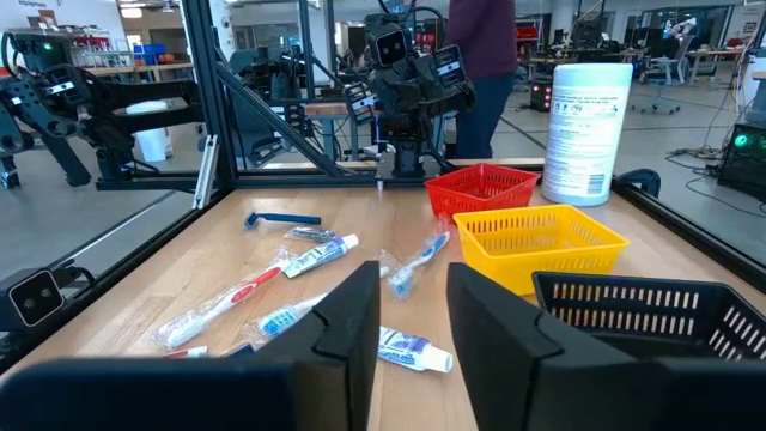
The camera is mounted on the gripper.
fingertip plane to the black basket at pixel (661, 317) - 186 millimeters
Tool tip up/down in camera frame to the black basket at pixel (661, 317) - Down
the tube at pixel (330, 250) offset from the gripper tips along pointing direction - 342 millimeters
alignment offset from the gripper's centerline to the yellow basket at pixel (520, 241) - 157 millimeters to the right and 140 millimeters down
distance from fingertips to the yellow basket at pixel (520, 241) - 394 millimeters
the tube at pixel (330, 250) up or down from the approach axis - Down
